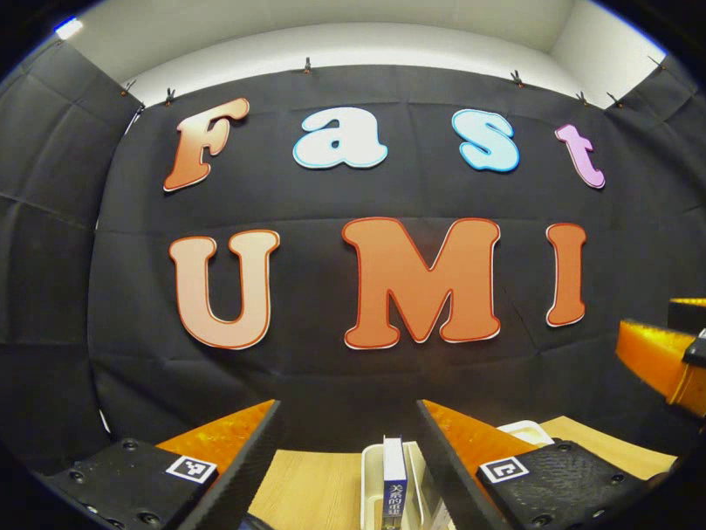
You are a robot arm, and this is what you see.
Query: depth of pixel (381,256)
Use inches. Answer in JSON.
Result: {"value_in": 23.9}
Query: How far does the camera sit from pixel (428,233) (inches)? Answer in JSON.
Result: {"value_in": 24.1}
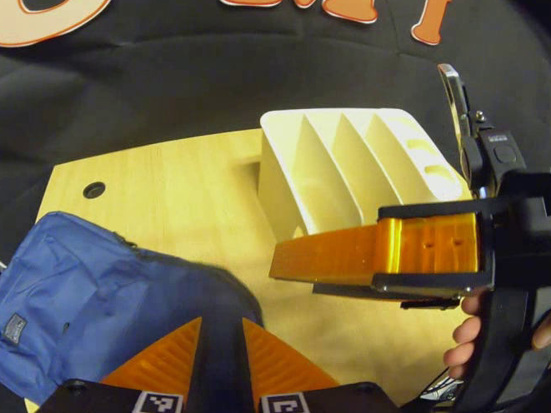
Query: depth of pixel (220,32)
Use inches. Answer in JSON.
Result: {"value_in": 15.6}
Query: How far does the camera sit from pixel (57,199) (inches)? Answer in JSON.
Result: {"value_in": 18.8}
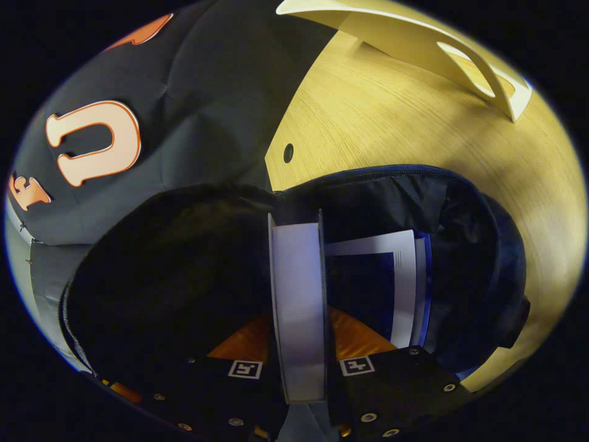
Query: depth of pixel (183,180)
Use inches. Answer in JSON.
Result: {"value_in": 20.3}
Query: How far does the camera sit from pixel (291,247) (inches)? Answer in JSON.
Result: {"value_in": 4.7}
